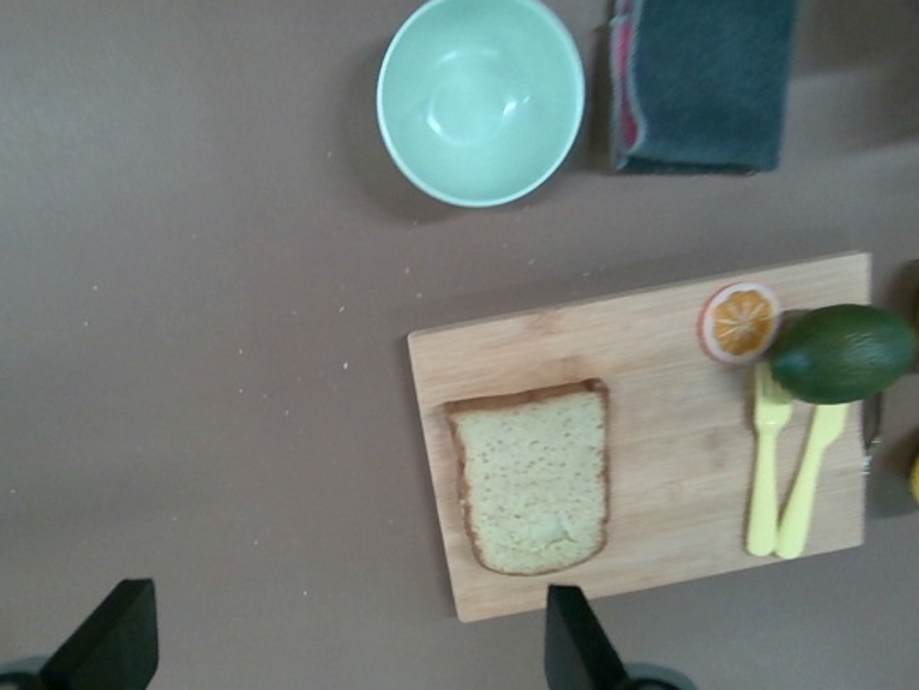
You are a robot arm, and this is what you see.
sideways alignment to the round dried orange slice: Right by 25.2 cm
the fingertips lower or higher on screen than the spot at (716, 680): Higher
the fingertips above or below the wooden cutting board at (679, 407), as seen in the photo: Below
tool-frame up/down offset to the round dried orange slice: Up by 5.4 cm
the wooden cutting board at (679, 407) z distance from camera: 48.2 cm
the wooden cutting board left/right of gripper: Right
